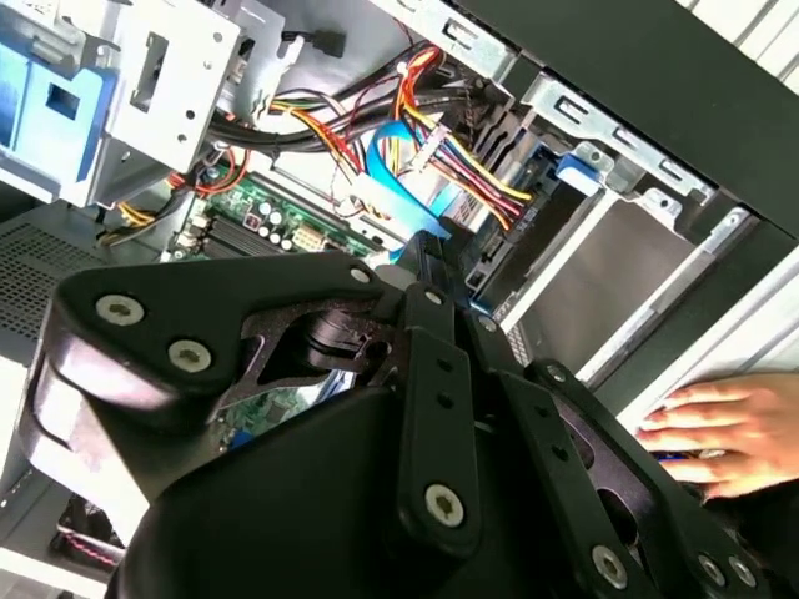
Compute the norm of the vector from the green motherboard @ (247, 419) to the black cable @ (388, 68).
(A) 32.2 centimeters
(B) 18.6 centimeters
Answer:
(A)
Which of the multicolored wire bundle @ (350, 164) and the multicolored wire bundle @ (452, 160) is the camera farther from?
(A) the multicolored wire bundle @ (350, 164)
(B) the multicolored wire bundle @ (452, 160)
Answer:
(A)
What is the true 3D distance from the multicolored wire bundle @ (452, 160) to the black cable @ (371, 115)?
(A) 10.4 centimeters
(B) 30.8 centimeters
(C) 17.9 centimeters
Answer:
(A)
